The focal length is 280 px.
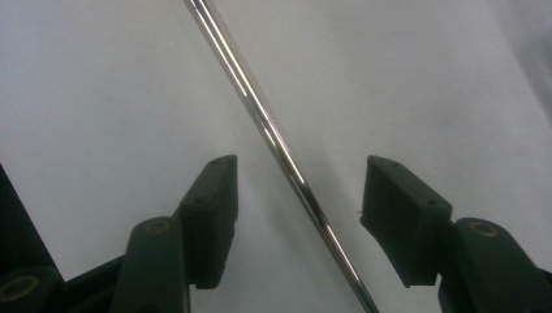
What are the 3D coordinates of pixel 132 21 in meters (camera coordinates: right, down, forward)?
(-0.064, -0.061, 0.126)

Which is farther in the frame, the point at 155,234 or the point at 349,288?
the point at 349,288

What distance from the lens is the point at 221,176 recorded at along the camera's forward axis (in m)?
0.084

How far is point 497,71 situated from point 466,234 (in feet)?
0.369

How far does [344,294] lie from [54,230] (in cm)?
13.4

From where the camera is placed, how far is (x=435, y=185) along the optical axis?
132 mm

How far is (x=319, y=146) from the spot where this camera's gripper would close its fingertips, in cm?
2.4

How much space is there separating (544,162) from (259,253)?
0.142 meters

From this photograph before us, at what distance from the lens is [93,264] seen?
0.411 feet

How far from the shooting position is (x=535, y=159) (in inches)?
5.28

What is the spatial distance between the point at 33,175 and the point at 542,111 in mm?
236

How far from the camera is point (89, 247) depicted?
0.411ft

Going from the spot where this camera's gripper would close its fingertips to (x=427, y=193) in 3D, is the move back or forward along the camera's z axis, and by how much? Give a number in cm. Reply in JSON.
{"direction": "back", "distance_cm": 4.2}

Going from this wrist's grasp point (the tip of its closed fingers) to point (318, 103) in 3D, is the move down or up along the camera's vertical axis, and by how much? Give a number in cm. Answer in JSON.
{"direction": "up", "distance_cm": 3.1}

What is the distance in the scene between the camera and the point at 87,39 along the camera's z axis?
12.5 cm

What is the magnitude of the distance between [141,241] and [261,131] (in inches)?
3.05

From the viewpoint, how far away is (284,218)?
12.9 centimetres

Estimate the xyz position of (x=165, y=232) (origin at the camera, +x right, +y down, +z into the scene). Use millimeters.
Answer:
(-25, 17, 64)

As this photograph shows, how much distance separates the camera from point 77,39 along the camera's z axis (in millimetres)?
125

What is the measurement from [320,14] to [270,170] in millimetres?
75

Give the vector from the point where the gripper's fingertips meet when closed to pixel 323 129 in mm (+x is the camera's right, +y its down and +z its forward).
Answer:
(13, -19, 18)

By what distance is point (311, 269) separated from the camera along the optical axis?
13.0 cm

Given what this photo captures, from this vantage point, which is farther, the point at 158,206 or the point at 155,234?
the point at 158,206

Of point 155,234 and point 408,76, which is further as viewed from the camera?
point 408,76

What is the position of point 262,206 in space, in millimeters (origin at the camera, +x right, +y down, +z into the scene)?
(-6, 23, 129)
